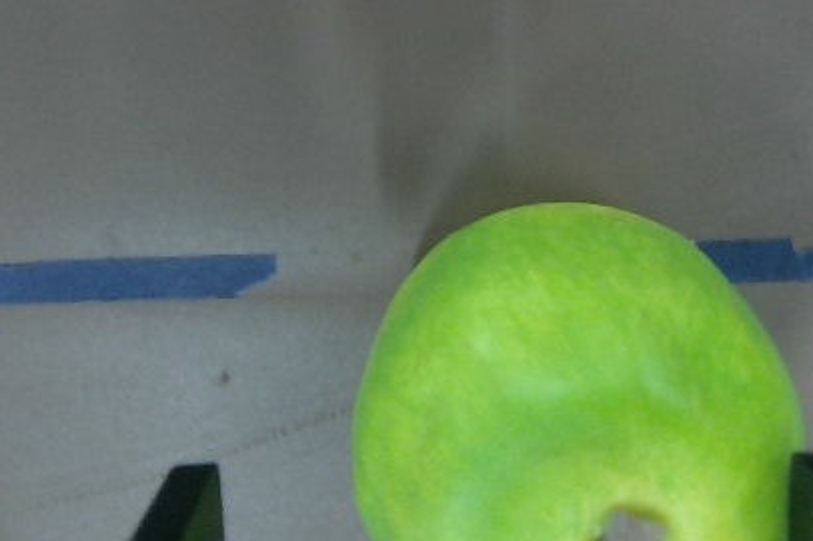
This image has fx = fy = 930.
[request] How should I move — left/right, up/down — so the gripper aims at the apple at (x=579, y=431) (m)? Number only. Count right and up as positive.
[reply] (+0.011, +0.016)
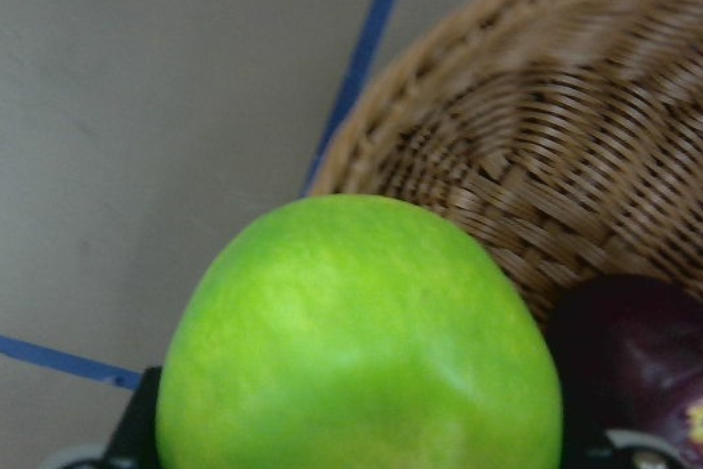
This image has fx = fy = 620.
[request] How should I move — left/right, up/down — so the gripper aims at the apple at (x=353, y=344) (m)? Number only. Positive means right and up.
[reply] (+0.001, +0.020)
